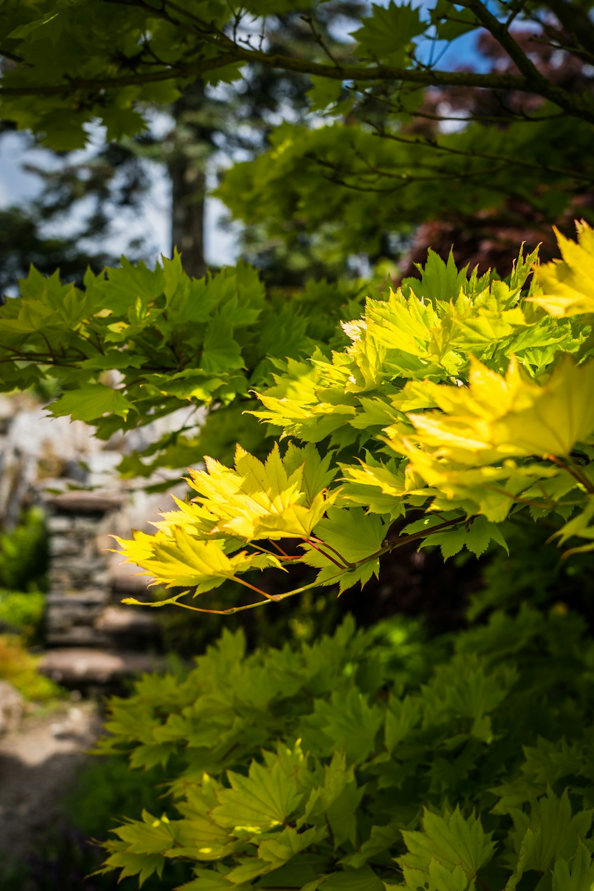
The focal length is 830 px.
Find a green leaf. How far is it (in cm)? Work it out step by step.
Pixel: (447, 844)
Endpoints: (398, 858), (492, 841)
Span in the image = √((492 − 398)² + (858 − 841)²) = 96 px
Real span ≈ 7.8 cm
Depth = focal length × real span ÷ span in the image = 830 × 7.8 ÷ 96 = 67.4 cm
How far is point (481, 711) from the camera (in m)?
0.82
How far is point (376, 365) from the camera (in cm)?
64.0
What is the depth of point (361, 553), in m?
0.62
